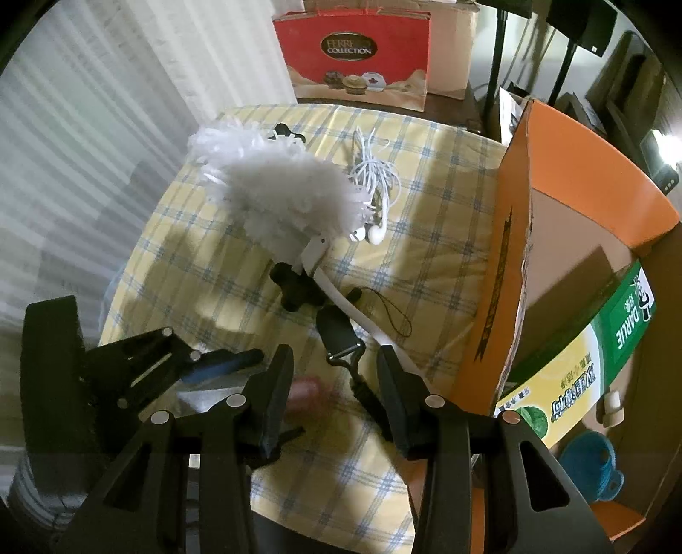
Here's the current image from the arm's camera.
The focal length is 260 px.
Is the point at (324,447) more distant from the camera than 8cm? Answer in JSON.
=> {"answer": true}
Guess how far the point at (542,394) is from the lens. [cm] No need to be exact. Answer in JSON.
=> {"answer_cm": 10}
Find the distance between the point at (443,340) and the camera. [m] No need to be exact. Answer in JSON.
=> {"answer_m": 0.17}
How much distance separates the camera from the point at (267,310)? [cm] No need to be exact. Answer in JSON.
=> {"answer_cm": 20}
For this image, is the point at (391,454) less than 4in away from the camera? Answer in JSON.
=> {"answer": false}
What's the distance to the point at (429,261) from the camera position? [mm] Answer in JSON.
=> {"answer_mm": 191}
